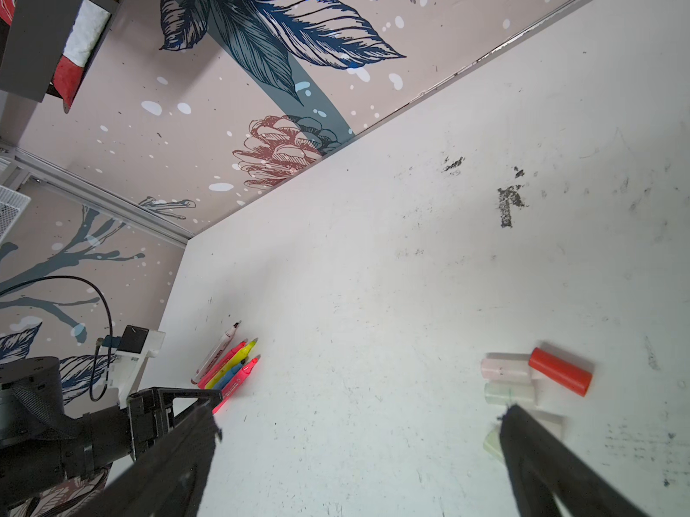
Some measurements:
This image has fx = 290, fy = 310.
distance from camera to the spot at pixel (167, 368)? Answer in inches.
Close to 25.3 in.
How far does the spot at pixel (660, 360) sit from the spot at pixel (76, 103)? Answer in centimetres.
Roughly 87.4 cm.
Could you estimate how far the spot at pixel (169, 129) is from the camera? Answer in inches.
The spot at pixel (169, 129) sits about 23.5 in away.
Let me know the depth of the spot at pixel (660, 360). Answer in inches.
The depth is 7.3 in.
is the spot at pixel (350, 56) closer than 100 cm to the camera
yep
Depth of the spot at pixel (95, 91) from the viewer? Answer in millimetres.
541 mm from the camera.
